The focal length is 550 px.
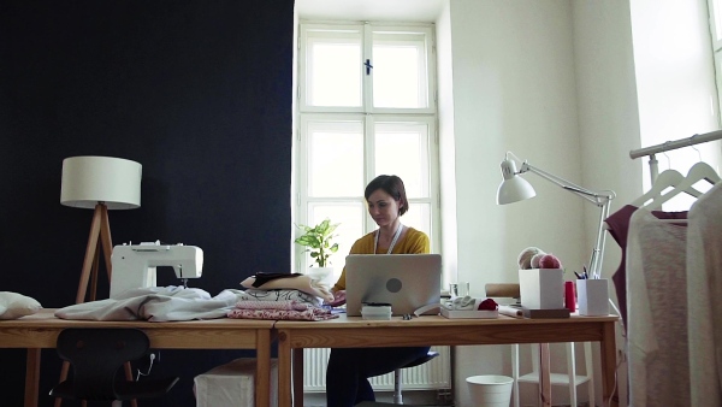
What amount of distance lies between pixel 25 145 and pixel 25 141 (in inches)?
0.9

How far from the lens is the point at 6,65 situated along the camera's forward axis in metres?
3.46

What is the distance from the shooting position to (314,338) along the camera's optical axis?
1.75 metres

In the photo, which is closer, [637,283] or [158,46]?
[637,283]

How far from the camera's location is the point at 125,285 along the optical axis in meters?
2.32

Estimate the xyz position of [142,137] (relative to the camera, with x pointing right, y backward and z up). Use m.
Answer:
(-1.39, -3.47, 0.42)

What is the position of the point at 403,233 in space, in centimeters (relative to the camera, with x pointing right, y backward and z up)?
(21, -274, -15)

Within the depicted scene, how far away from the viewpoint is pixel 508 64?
12.3 ft

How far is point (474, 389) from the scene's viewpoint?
3.07 m

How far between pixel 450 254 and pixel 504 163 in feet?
4.35

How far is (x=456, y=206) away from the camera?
3582 millimetres

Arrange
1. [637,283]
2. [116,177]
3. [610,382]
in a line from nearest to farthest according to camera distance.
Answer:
[637,283]
[610,382]
[116,177]

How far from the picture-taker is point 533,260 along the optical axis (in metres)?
1.87

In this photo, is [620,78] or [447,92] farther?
[447,92]

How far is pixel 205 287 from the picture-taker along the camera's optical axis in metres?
3.37

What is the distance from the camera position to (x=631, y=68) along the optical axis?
3.04 meters

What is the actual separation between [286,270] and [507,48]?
6.93 feet

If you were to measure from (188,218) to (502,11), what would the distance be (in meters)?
2.53

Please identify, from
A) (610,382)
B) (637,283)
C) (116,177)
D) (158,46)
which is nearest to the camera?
(637,283)

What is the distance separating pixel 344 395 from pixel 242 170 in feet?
5.76

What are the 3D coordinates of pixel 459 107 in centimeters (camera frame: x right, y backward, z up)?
(66, -366, 64)

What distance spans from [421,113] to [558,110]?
0.97m
